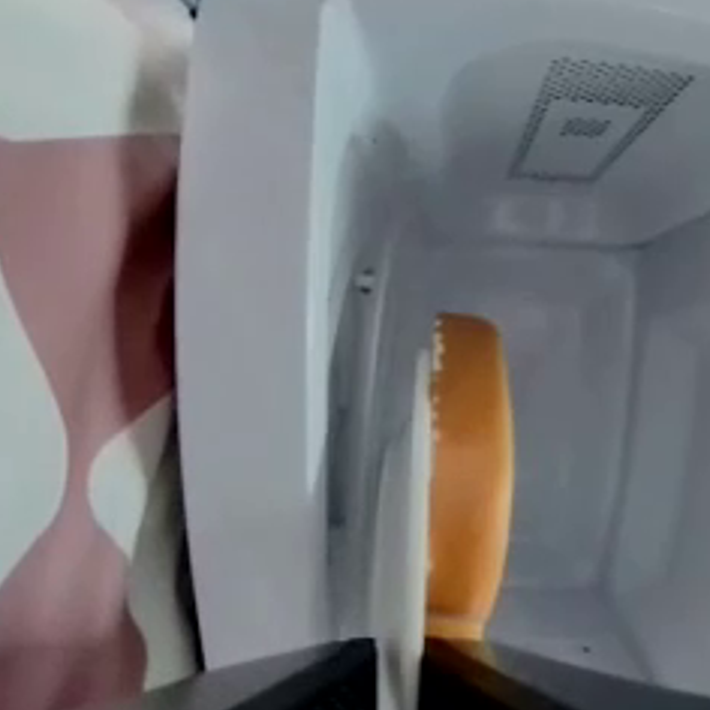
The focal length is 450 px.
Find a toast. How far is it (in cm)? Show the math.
Pixel: (473, 461)
Endpoints: (431, 477), (513, 479)
Size in the image = √((513 - 431)² + (479 - 477)²) = 82 px
Physical size ≈ 2.1 cm
Depth = focal length · physical size / size in the image = 450 · 2.1 / 82 = 11.5 cm
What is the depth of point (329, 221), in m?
0.091
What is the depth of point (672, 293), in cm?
25.7
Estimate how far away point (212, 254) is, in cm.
8.2
